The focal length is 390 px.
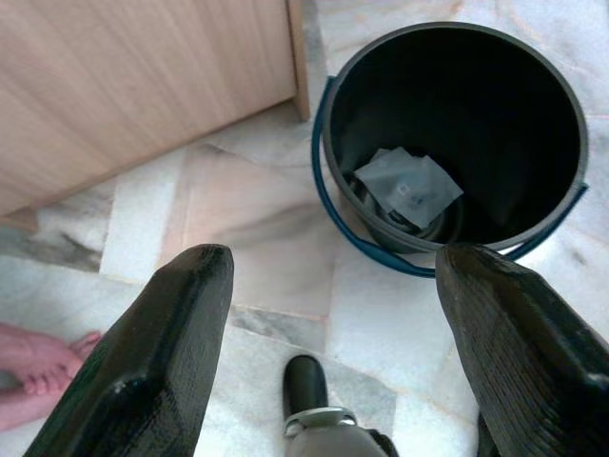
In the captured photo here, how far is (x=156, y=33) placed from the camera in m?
0.45

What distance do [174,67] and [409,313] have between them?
51.4 centimetres

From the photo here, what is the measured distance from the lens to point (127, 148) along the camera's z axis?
0.61 meters

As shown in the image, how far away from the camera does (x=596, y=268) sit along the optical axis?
643 mm

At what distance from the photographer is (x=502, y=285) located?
0.07 m

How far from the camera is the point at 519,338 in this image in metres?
0.06

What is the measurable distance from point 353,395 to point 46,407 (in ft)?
1.57

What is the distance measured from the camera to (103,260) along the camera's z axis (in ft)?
2.29

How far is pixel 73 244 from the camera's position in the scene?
0.71m

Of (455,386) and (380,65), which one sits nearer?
(380,65)

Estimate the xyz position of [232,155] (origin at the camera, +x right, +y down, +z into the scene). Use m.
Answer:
(-0.138, -0.137, 0.739)

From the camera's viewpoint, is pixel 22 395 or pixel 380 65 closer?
pixel 380 65

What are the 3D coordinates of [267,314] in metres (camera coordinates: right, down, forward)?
(-0.062, 0.148, 0.650)

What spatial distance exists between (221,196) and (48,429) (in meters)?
0.68

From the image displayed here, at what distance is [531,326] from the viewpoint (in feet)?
0.20

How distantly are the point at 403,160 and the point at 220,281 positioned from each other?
0.65 meters

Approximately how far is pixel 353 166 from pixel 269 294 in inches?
10.53

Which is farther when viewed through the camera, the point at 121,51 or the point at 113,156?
the point at 113,156

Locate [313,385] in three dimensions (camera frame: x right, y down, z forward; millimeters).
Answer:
(14, 244, 590)

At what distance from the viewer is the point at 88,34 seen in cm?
41.4

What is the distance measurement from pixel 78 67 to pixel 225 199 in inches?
12.73

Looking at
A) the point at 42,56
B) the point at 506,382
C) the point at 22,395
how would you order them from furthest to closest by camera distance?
the point at 22,395, the point at 42,56, the point at 506,382

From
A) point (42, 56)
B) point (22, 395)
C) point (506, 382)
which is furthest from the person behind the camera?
point (22, 395)
